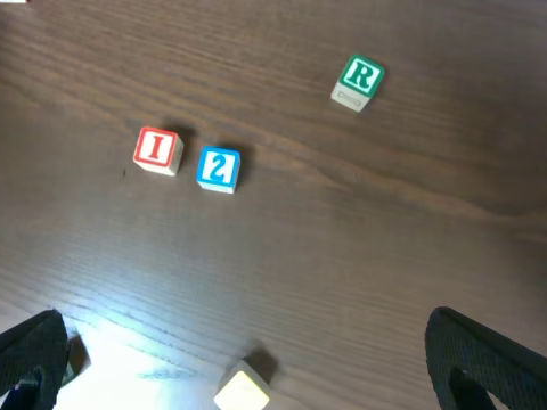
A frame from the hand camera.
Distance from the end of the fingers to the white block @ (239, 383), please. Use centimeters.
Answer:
Something like 19.8 cm.
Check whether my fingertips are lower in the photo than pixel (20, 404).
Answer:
No.
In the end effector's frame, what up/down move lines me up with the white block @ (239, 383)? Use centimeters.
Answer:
Shift 15.9 cm down.
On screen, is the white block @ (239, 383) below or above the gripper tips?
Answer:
The white block @ (239, 383) appears below the gripper tips in the photo.
